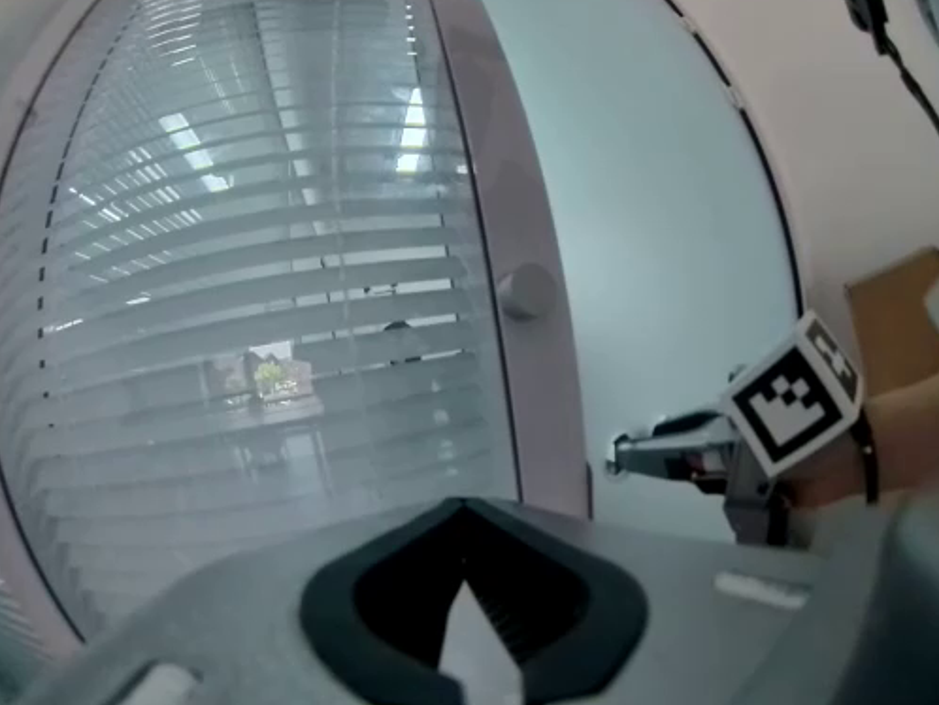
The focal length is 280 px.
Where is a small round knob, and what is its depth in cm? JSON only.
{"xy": [527, 295], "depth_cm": 15.6}
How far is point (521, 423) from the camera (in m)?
0.17
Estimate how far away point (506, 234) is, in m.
0.16
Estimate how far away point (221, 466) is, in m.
0.13
